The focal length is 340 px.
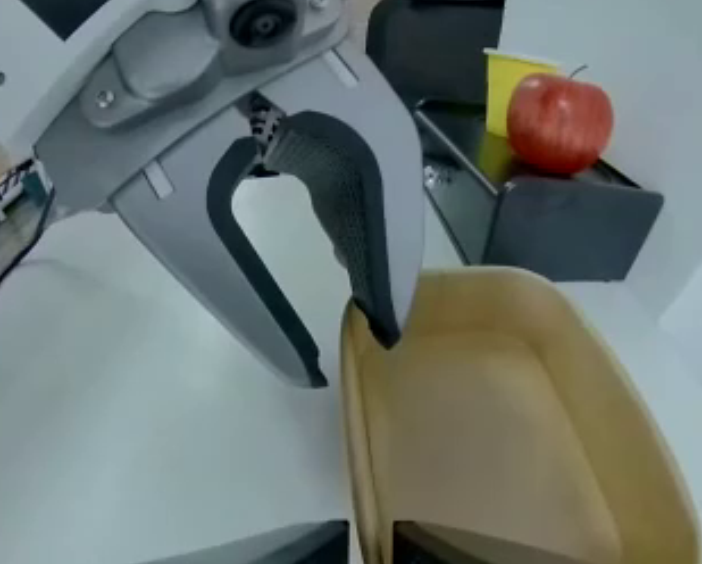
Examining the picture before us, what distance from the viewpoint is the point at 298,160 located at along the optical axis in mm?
135

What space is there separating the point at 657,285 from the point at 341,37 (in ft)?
0.913

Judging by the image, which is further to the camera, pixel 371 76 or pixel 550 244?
pixel 550 244

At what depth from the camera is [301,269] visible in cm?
27.9

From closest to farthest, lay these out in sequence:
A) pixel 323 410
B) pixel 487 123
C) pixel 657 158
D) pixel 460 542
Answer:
pixel 460 542
pixel 323 410
pixel 657 158
pixel 487 123

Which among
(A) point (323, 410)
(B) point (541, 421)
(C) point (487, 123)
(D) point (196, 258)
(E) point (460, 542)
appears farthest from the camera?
(C) point (487, 123)

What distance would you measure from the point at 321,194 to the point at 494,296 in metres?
0.105

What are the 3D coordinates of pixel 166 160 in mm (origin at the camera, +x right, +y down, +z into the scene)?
(-53, -37, 95)

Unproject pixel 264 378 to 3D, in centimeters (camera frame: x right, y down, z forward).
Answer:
(-5.2, 5.6, 19.6)

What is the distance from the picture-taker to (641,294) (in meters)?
0.233

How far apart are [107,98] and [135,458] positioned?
17.1cm

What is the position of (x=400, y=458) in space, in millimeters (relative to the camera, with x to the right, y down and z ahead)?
(22, 77, 136)

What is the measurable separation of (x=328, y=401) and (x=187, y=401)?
85 mm

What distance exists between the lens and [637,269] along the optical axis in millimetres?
237

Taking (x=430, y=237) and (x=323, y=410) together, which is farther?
(x=430, y=237)

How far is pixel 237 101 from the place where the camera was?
0.100m

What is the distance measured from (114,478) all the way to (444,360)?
0.628 feet

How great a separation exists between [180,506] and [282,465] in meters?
0.057

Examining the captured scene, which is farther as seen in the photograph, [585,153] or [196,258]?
[585,153]

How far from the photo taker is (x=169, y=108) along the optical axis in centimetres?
9.1

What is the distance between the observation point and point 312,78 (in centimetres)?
10.4

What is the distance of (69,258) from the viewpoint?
31.2 cm

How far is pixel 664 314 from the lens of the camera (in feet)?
0.690
